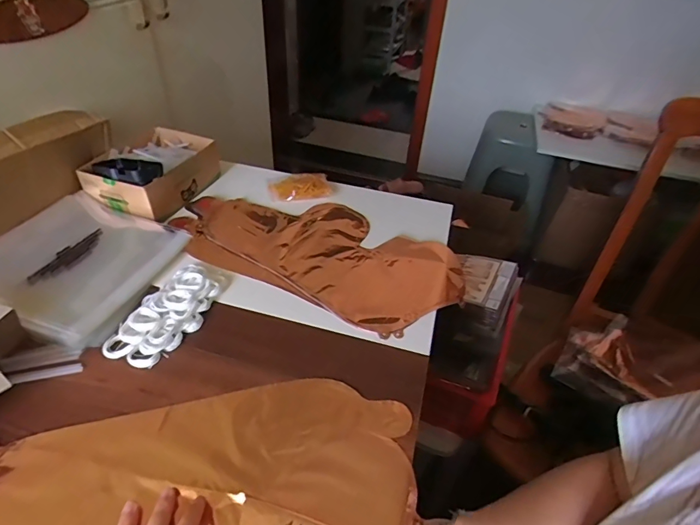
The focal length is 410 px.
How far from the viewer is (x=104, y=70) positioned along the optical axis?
74.5 cm

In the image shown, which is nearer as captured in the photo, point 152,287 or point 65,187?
point 152,287

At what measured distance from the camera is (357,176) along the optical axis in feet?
8.36

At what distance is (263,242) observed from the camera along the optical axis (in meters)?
0.62

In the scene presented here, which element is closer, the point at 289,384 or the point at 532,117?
the point at 289,384

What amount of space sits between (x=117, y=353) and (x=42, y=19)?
47.9 centimetres

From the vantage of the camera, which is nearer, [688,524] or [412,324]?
[688,524]

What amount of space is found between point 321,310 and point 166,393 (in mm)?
200

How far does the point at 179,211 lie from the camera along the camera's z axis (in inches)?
26.58

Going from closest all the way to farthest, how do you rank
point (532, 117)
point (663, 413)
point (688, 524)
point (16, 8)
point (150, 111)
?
point (688, 524)
point (663, 413)
point (16, 8)
point (150, 111)
point (532, 117)

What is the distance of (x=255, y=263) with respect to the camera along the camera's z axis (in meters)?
0.58

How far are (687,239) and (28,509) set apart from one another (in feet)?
3.70

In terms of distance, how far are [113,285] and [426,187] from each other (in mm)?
1900

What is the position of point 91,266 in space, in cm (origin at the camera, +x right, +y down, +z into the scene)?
(-34.5, 0.5, 54.8)

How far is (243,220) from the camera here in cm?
64.9

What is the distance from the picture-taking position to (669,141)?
0.80m

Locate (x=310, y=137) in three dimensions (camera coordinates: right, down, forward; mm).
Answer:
(-271, -857, 2817)

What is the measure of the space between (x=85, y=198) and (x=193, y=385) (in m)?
0.38

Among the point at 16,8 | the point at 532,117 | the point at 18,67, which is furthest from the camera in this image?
the point at 532,117

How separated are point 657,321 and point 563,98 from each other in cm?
136.6

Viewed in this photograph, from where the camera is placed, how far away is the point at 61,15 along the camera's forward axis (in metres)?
0.59

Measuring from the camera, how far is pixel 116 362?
451 millimetres

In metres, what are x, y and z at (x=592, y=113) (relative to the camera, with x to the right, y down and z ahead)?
(1.210, -0.743, 2.049)
